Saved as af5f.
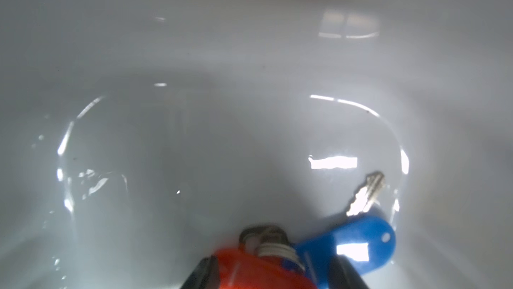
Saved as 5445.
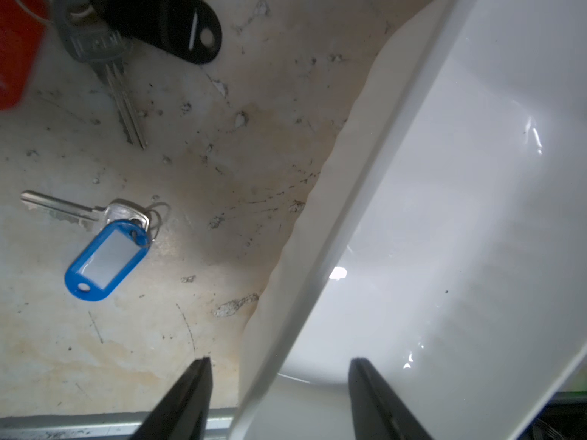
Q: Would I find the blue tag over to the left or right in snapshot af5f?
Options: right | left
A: right
